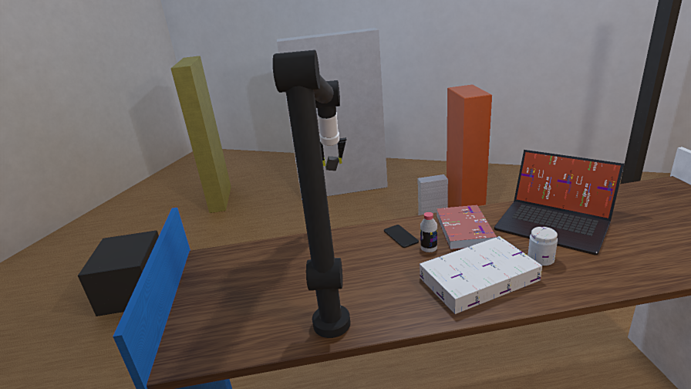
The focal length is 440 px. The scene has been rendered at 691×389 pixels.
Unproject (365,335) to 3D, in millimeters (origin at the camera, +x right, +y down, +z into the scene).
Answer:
(53, 378, 1174)

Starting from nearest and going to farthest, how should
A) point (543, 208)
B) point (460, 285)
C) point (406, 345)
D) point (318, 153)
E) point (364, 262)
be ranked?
point (318, 153) → point (406, 345) → point (460, 285) → point (364, 262) → point (543, 208)

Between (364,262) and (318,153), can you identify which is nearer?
(318,153)

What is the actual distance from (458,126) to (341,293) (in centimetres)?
181.0

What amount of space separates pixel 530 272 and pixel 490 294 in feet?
0.468

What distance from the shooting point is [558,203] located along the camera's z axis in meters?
1.622

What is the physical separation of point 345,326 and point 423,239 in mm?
447

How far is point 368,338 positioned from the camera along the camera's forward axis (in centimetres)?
116.3

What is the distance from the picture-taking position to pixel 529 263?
1.294 meters

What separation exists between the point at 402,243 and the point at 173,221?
0.793 m

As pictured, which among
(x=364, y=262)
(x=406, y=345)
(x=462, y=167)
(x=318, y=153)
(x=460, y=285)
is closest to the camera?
(x=318, y=153)

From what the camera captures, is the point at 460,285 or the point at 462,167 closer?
the point at 460,285

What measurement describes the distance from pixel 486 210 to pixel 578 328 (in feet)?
3.666

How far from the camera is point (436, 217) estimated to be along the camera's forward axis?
1686mm

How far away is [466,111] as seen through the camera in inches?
105.71

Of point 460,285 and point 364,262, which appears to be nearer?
point 460,285

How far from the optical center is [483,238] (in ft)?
4.835

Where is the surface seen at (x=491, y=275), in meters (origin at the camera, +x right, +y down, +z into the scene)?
(0.421, 0.234, 1.259)

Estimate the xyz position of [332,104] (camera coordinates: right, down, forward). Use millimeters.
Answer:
(-40, -279, 1358)

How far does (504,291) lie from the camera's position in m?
1.258

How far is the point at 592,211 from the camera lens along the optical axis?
5.113 ft

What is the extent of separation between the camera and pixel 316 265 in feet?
3.603

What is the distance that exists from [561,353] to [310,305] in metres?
1.530
